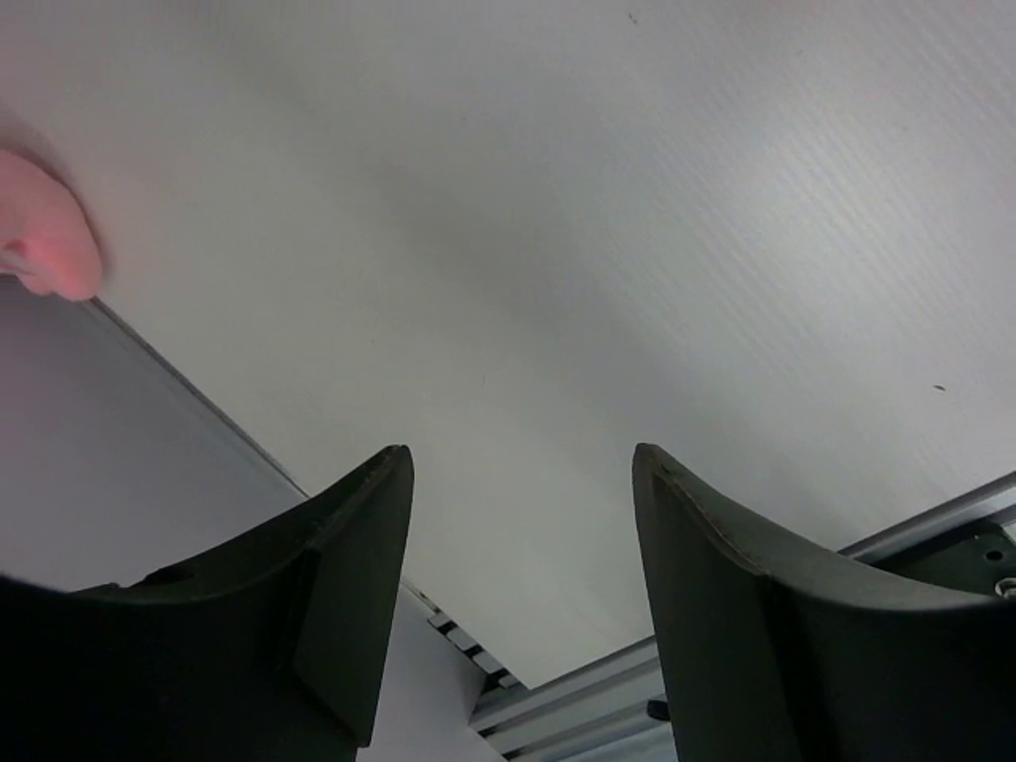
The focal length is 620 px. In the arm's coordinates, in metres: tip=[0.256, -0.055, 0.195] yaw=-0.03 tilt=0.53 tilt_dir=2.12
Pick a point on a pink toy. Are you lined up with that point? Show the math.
Pink toy: pixel (48, 245)
Spot straight below the gripper: (633, 275)
Offset right in the image ≈ -0.329 m
Offset up in the image ≈ 0.005 m
Image right, in the arm's axes = (cos(yaw), sin(yaw)) = (cos(-0.03), sin(-0.03)) = (1.000, -0.030)
Image up, in the arm's axes = (-sin(yaw), cos(yaw)) = (0.030, 1.000)
Move = offset right × image right + offset up × image up = -0.329 × (1.000, -0.030) + 0.005 × (0.030, 1.000) = (-0.329, 0.015) m
New position = tip + move = (0.256, -0.055) + (-0.329, 0.015) = (-0.073, -0.040) m
Distance to move = √((-0.329)² + 0.015²) = 0.329 m
Lined up (within 0.02 m)? 0.329 ≥ 0.02, so no
